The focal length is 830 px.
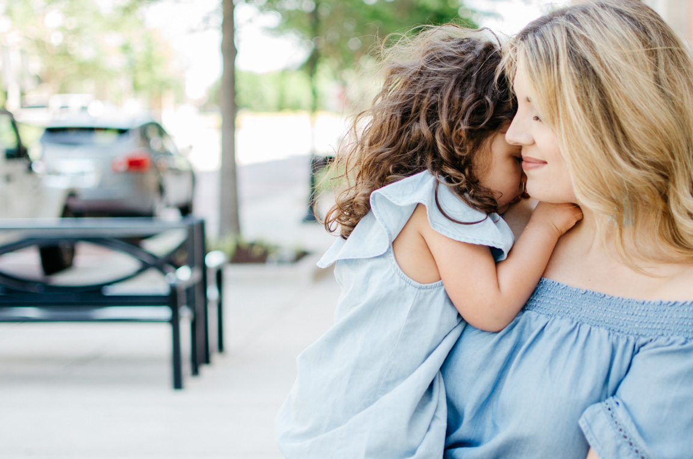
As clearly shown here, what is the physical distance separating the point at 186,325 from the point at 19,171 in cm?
370

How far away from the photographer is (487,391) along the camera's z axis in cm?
151

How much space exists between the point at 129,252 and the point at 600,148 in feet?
15.2

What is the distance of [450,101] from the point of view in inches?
64.5

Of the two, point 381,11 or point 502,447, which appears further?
point 381,11

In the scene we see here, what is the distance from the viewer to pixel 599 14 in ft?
4.51

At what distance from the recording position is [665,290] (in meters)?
1.37

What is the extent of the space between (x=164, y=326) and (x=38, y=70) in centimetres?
3865

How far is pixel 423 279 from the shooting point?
1575 mm

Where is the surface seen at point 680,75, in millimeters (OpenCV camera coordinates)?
(553, -256, 1351)

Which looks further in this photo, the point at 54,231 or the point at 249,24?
the point at 249,24

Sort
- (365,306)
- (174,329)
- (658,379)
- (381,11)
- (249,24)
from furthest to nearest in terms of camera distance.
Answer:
(381,11) → (249,24) → (174,329) → (365,306) → (658,379)

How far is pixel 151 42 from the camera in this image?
3526 centimetres

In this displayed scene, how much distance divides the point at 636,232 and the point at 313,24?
49.0 feet

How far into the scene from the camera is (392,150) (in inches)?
66.7

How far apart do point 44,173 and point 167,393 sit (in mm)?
6569

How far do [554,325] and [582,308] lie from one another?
0.19 feet

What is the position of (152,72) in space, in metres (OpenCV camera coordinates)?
(-12.43, -10.11, 53.80)

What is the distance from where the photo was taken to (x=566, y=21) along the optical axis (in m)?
1.39

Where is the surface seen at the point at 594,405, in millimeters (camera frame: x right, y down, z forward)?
(404, 287, 1335)

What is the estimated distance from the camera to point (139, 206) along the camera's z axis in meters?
12.1

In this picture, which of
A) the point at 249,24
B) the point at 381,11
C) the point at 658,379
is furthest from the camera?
the point at 381,11

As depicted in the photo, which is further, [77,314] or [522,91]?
[77,314]
